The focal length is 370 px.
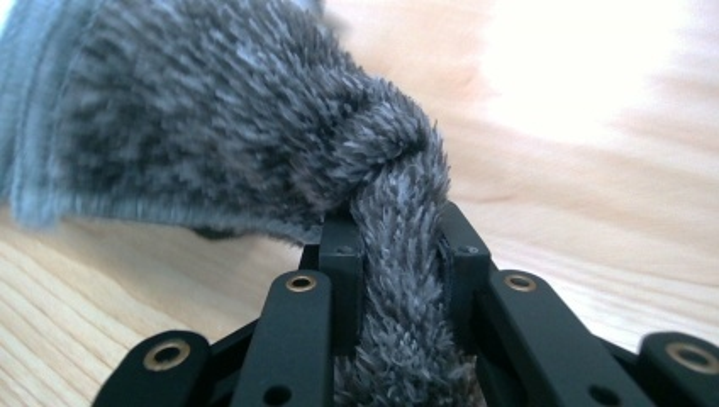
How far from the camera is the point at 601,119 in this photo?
185 millimetres

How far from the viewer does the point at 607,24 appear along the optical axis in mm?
214

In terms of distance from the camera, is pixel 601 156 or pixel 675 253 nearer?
pixel 675 253

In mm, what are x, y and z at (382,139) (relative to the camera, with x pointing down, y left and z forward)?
(-14, -5, 82)

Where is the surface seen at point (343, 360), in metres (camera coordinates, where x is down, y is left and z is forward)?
(0.032, 0.003, 0.076)

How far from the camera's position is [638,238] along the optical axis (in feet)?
0.514

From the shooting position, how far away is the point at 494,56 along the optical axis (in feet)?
0.698

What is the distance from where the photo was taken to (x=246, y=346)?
6.7 cm

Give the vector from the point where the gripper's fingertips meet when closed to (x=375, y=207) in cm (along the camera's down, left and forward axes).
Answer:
(-0.6, 0.5, -3.1)

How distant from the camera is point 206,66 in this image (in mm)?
81

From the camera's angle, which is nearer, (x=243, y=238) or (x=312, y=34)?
(x=312, y=34)

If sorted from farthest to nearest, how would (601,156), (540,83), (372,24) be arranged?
(372,24) > (540,83) > (601,156)

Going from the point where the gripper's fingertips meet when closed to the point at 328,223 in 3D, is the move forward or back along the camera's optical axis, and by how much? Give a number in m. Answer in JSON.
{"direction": "back", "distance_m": 0.026}

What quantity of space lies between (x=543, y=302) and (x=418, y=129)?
0.043 meters

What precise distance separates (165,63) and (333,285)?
6.1 cm

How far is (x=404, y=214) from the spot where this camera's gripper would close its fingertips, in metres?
0.033

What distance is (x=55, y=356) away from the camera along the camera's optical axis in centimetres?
16.4

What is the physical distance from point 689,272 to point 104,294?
25.7 cm

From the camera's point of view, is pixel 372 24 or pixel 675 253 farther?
pixel 372 24

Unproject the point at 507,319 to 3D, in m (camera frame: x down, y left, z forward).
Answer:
(0.019, -0.025, 0.061)

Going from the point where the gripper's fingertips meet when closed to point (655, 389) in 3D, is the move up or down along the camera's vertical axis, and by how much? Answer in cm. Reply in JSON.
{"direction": "down", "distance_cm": 2.0}

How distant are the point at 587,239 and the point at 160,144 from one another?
0.166 m

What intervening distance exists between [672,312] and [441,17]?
197 mm

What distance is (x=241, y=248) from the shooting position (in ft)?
0.580

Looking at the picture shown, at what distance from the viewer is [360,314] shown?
77 mm

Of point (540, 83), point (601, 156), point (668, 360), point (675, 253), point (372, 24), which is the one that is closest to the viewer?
point (668, 360)
